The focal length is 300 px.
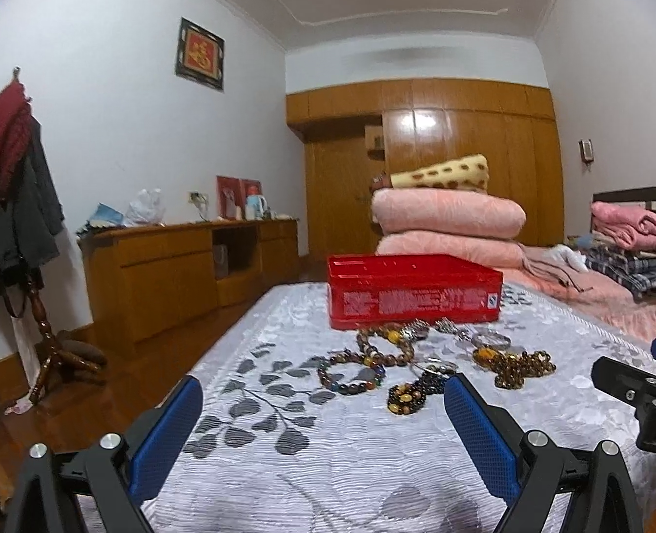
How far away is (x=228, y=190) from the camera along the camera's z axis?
2.727 m

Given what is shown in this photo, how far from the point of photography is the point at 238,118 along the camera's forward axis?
2.792 metres

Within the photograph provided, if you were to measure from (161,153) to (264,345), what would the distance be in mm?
2216

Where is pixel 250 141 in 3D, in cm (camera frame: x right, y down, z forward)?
(-83.9, -137.5, 301.1)

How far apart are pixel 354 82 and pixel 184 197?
105.83 inches

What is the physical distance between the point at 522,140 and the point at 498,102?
1.808 feet

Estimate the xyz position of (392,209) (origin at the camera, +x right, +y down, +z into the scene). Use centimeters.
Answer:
(25.8, -23.3, 118.0)

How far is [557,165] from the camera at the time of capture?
2.731 metres

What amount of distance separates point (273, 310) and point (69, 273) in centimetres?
164.8

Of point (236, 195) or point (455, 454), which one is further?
point (236, 195)

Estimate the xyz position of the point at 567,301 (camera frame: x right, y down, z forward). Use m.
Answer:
(0.831, 0.102, 0.791)

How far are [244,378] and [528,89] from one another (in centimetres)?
430.2

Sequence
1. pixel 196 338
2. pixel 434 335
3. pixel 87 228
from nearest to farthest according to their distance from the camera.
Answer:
pixel 434 335 → pixel 87 228 → pixel 196 338

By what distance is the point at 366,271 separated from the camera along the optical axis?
0.583 metres

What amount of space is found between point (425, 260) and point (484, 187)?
0.852 m

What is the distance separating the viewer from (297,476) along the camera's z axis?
134 millimetres

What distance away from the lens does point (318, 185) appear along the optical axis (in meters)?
4.235

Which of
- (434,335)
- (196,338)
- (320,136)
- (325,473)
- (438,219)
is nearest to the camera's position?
(325,473)

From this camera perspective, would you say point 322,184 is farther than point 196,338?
Yes

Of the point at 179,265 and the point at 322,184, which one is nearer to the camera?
the point at 179,265

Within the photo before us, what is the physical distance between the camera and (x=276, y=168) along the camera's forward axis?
3555 millimetres

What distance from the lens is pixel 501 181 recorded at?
9.955ft

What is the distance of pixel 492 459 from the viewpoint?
62 millimetres
